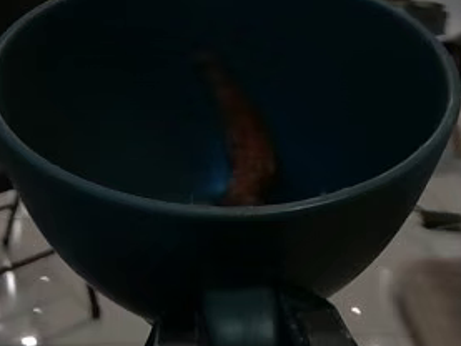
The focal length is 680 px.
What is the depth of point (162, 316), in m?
0.089
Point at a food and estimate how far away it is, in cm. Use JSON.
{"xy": [252, 153], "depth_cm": 17.5}
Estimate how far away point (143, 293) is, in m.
0.111
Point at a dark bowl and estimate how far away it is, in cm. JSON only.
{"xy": [140, 158], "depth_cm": 18.1}
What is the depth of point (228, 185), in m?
0.177
